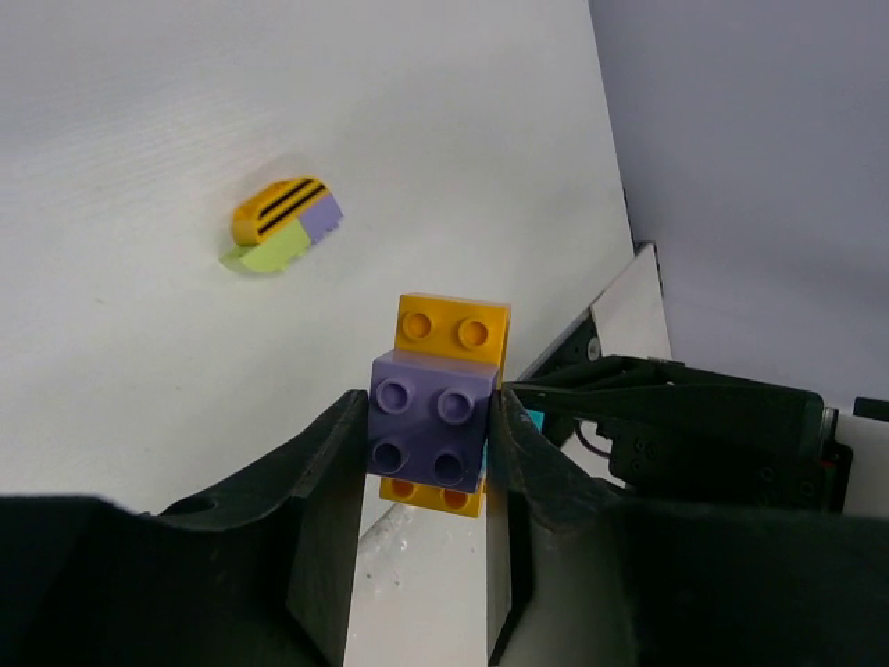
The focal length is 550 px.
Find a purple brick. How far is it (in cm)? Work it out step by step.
Location: (431, 402)
Opposite edges: (415, 481), (437, 357)
Span in the image = sqrt((437 - 415)^2 + (481 - 357)^2) = 126 px
Real span ≈ 3.4 cm
Distance = focal length * real span / span in the image = 550 * 3.4 / 126 = 14.8 cm
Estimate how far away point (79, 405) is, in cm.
29.3
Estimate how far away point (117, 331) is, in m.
0.303
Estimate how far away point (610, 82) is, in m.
0.679
